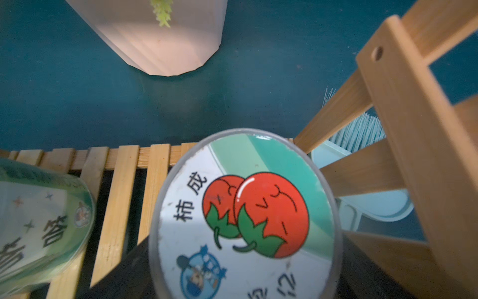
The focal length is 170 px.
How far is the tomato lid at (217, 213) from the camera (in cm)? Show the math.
True size ≈ 7.6 cm
Opposite edges: (154, 213), (336, 213)
Size in the image = 336 - 154 = 182 px
Distance from the camera = focal length * true size / size in the image = 170 * 7.6 / 182 = 7.1 cm
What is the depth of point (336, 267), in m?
0.065
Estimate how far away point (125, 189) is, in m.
0.159
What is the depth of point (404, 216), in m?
0.177
